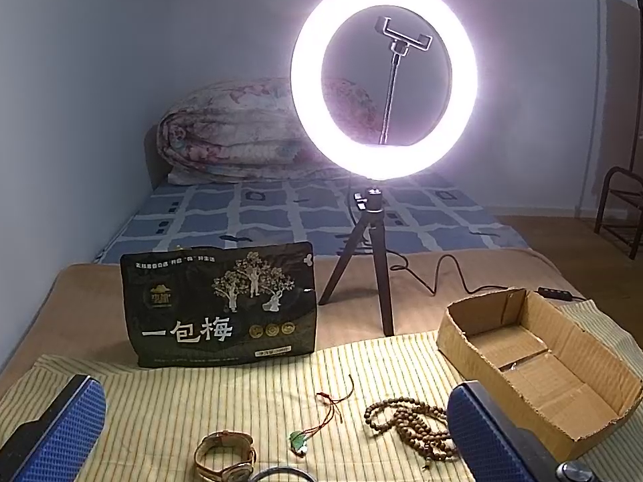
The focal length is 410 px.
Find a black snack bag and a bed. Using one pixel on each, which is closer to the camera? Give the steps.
Black snack bag: pixel (218, 304), depth ≈ 49.6 cm
Bed: pixel (305, 215), depth ≈ 102.1 cm
Compare the depths: 49.6 < 102.1
Closer to the camera: black snack bag
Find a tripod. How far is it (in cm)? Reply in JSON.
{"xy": [376, 232], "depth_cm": 55.0}
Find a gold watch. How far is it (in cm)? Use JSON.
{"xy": [223, 458], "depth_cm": 38.1}
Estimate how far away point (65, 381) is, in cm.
46.8
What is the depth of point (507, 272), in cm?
70.5
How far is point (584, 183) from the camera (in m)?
1.784
